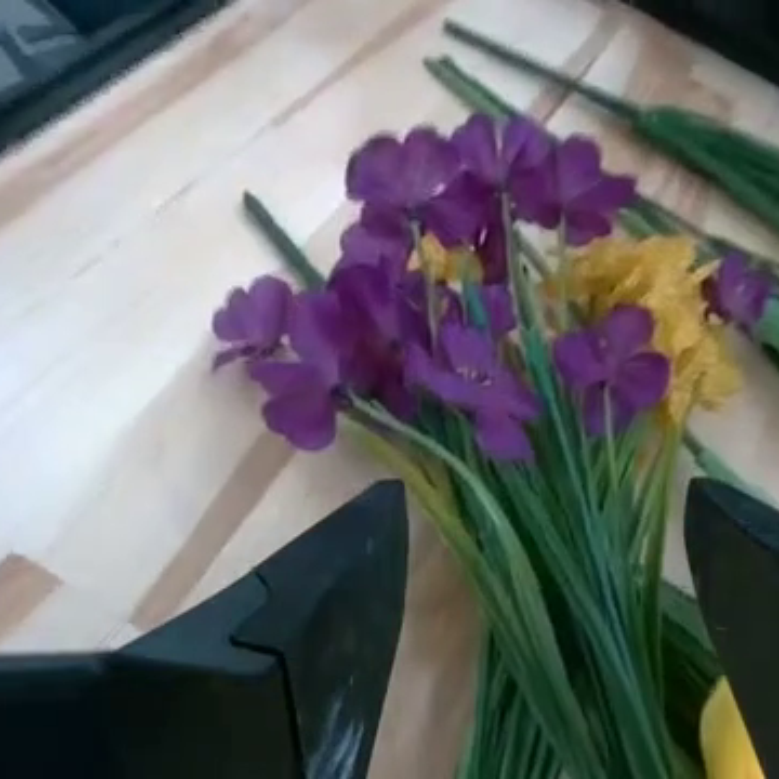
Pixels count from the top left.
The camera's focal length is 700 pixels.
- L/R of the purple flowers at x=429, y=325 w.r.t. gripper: Left.
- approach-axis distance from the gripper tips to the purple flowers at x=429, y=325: 7.9cm.
